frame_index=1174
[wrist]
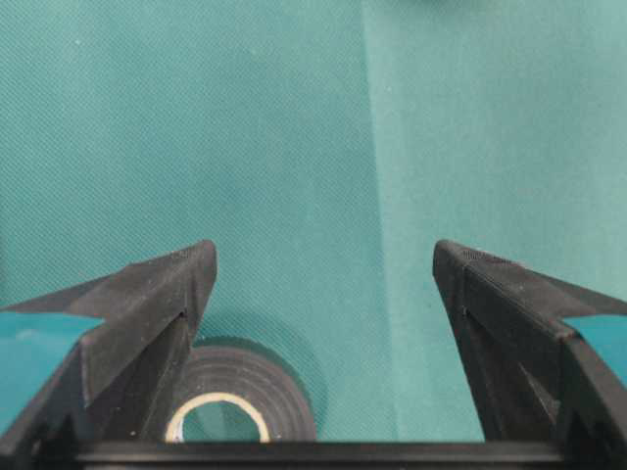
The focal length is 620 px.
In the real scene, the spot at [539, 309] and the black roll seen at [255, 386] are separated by 5.4 in, point to point.
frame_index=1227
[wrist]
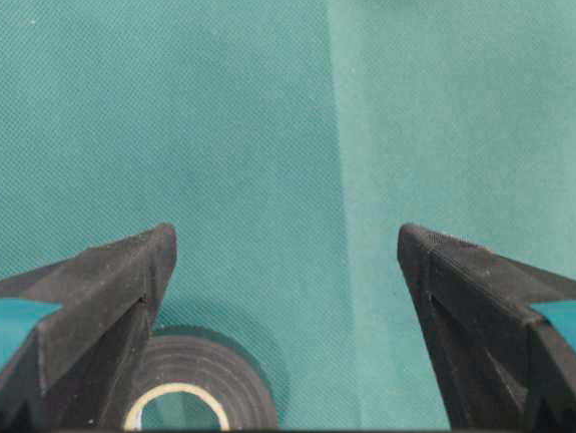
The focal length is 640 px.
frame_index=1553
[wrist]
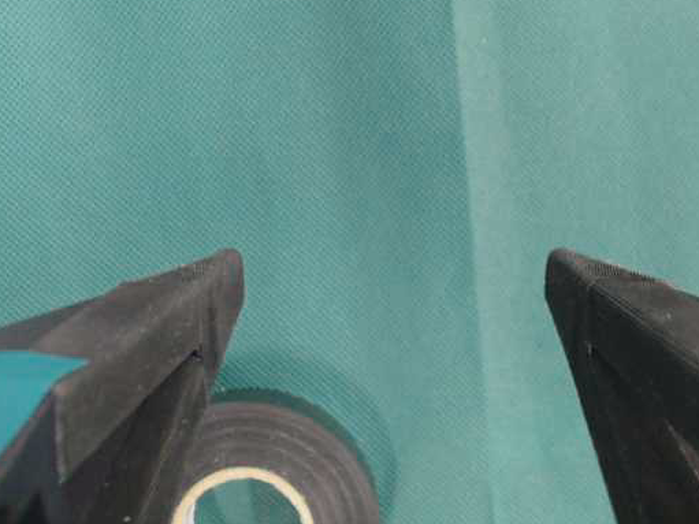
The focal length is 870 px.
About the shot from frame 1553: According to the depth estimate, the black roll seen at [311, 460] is 8.6 in from the camera.
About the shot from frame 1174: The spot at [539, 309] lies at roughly 4.1 in from the camera.
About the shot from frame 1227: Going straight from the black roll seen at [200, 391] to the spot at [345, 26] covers 5.7 in.
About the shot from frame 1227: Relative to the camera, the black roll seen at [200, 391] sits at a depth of 8.7 in.
